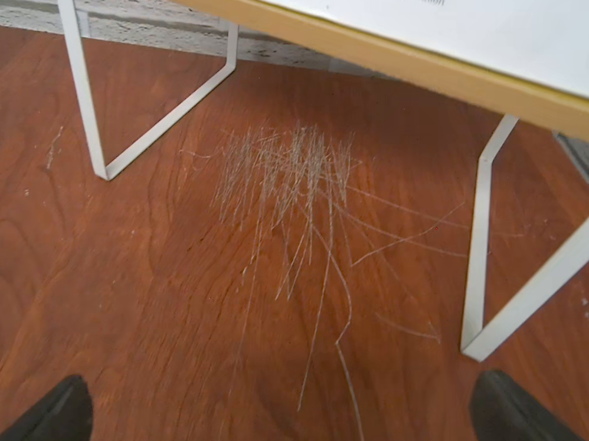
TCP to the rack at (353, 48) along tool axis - 11.8 cm
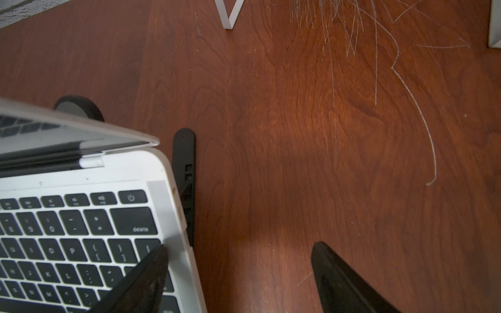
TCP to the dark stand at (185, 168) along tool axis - 12.0 cm
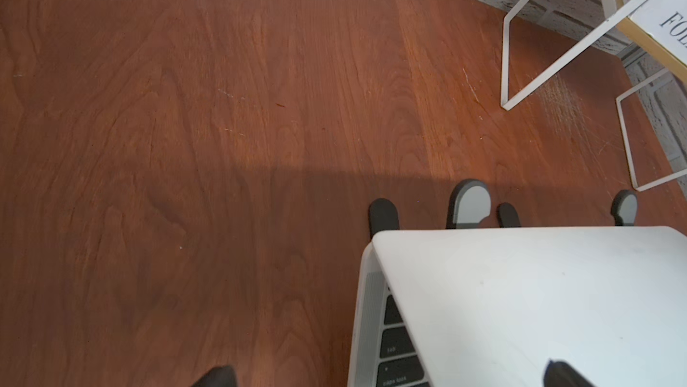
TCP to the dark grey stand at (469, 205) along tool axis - 11.1 cm
